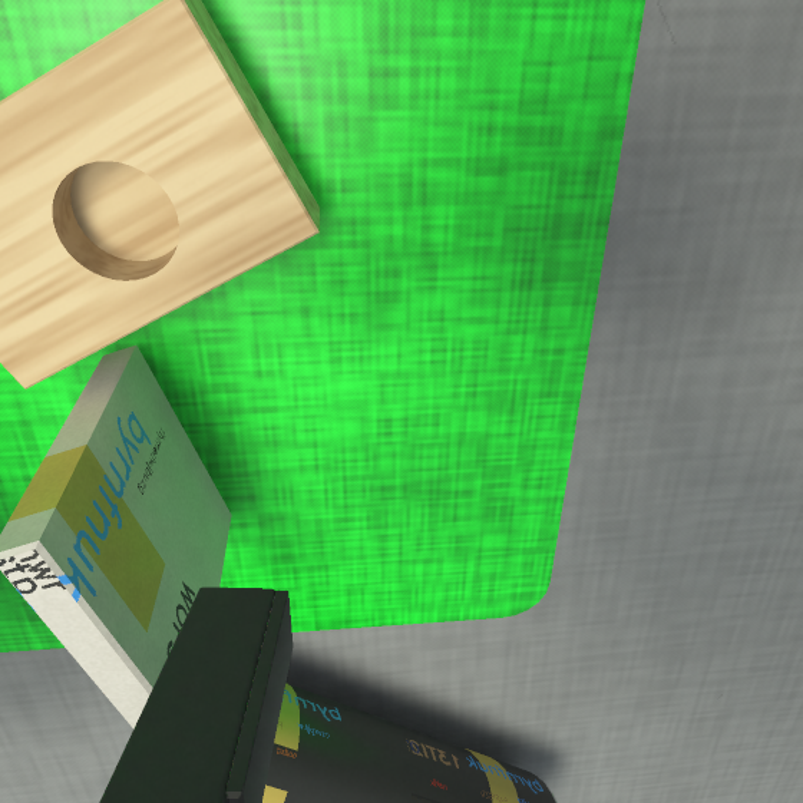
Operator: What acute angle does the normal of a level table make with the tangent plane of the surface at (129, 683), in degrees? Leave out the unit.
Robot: 89
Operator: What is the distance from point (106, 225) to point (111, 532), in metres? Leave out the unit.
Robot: 0.062
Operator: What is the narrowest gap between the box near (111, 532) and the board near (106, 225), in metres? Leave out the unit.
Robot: 0.006
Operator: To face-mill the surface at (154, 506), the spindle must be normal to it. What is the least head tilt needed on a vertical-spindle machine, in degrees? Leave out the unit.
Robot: 90
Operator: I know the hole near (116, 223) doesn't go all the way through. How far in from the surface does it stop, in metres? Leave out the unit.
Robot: 0.011
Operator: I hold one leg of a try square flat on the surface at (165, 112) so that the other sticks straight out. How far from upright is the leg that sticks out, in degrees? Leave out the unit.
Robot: 0
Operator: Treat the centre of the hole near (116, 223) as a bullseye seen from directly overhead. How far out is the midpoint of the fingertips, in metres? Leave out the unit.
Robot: 0.074
